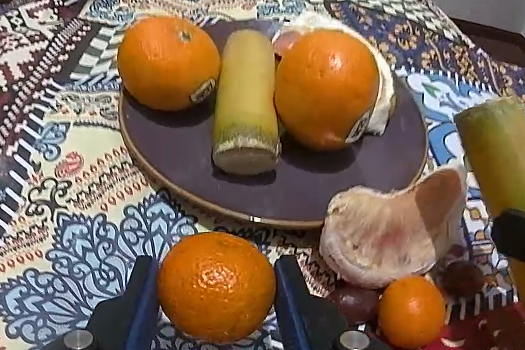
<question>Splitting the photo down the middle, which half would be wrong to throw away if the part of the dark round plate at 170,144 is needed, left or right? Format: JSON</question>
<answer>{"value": "left"}</answer>
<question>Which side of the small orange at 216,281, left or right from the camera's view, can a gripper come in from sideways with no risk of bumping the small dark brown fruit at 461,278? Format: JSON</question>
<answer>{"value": "left"}</answer>
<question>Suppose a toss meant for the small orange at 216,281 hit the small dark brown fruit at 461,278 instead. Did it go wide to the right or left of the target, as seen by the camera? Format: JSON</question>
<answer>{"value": "right"}</answer>
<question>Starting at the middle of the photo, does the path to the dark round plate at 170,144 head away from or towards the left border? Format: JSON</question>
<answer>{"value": "towards"}</answer>
